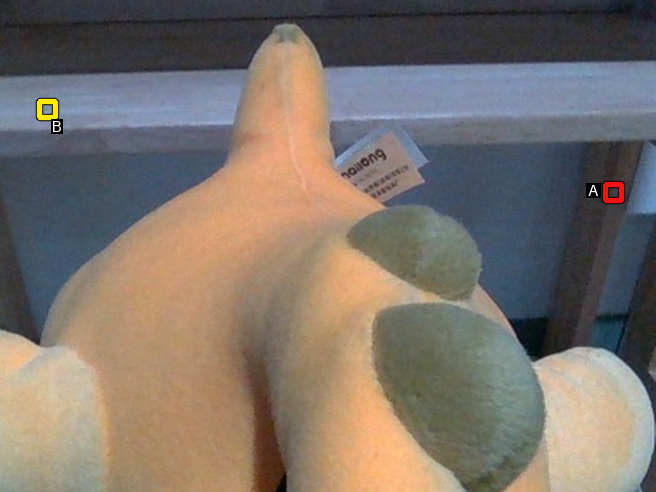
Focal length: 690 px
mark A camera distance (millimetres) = 777
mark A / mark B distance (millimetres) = 605
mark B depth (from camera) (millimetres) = 416
